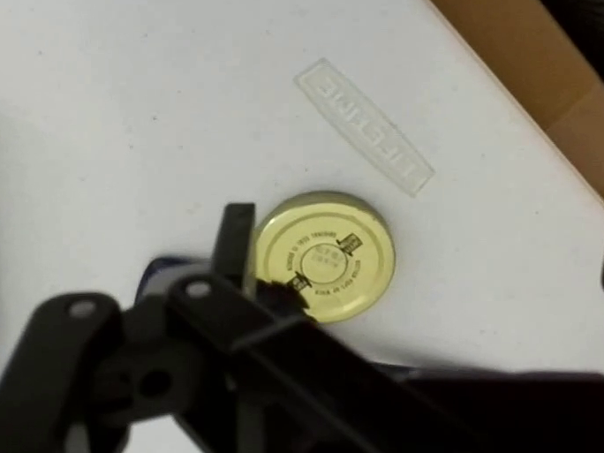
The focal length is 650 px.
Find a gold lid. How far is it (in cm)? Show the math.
Location: (322, 244)
Edge pixels: (298, 291), (364, 201)
Span in the image = √((364 − 298)² + (291 − 201)²) = 112 px
Physical span ≈ 5.3 cm
Distance from the camera = focal length × physical span / span in the image = 650 × 5.3 / 112 = 30.8 cm
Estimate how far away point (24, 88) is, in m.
0.258
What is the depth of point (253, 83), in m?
0.264
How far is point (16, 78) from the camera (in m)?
0.256
